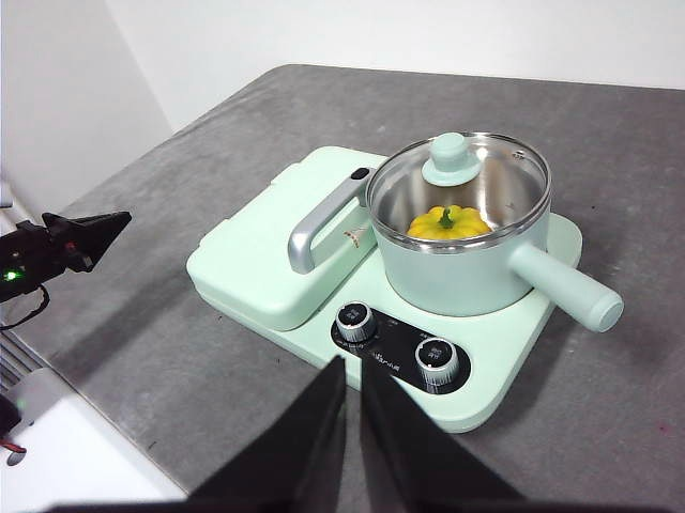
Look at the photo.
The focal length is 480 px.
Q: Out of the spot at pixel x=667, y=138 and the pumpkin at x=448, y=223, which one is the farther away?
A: The spot at pixel x=667, y=138.
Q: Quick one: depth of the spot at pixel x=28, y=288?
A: 485mm.
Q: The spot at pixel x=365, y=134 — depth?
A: 808mm.
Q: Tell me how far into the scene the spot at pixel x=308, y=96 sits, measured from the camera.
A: 965mm.
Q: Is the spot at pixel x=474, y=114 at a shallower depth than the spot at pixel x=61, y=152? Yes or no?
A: Yes.
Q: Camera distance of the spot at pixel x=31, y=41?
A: 1262mm.
